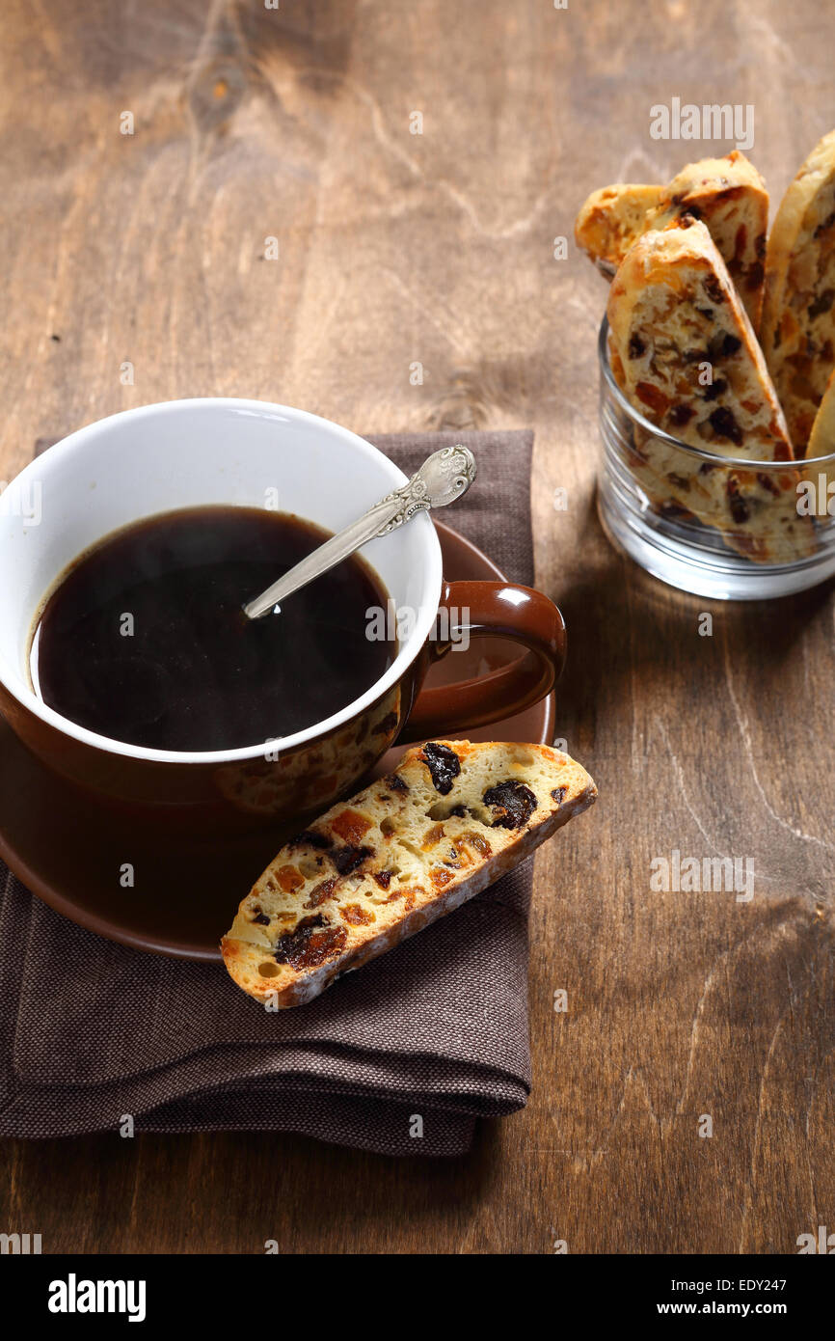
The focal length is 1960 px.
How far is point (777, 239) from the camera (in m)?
0.50
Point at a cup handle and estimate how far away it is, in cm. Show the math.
Pixel: (501, 683)
Edge pixels: (406, 742), (540, 591)
Span in the image = sqrt((540 - 406)^2 + (742 - 591)^2) = 202 px
Real span ≈ 4.5 cm
Depth = focal length * real span / span in the image = 1960 * 4.5 / 202 = 43.7 cm
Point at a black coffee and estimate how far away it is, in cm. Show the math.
Pixel: (199, 633)
Edge pixels: (33, 646), (378, 622)
Span in the image = sqrt((378 - 33)^2 + (646 - 622)^2) = 346 px
Real span ≈ 8.1 cm
Depth = focal length * real span / span in the image = 1960 * 8.1 / 346 = 45.9 cm
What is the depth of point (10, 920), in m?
0.46
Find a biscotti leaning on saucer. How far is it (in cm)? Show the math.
Pixel: (398, 862)
Edge pixels: (229, 969), (567, 756)
Span in the image = sqrt((567 - 229)^2 + (969 - 756)^2) = 400 px
Real span ≈ 9.1 cm
Depth = focal length * real span / span in the image = 1960 * 9.1 / 400 = 44.6 cm
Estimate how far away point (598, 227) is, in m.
0.52
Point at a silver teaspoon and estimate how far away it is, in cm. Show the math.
Pixel: (378, 521)
Edge pixels: (244, 612), (471, 456)
Span in the image = sqrt((471 - 244)^2 + (612 - 456)^2) = 275 px
Real span ≈ 6.4 cm
Depth = focal length * real span / span in the image = 1960 * 6.4 / 275 = 45.6 cm
